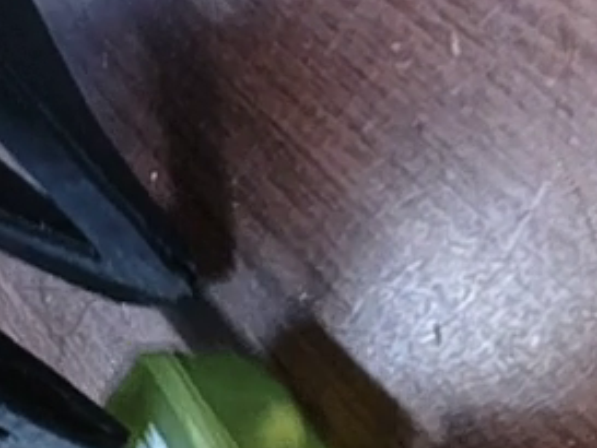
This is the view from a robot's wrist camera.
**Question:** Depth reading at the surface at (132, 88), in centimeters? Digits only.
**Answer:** 14.2

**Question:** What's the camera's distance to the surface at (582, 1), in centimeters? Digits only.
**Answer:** 9.0

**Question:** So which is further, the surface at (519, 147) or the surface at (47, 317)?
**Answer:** surface at (47, 317)

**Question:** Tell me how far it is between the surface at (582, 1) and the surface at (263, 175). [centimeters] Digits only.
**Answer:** 5.9

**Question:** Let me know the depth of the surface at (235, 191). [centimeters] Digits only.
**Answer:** 12.7

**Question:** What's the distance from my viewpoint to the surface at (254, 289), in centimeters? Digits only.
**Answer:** 12.6

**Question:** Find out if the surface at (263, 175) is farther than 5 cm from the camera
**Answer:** Yes.

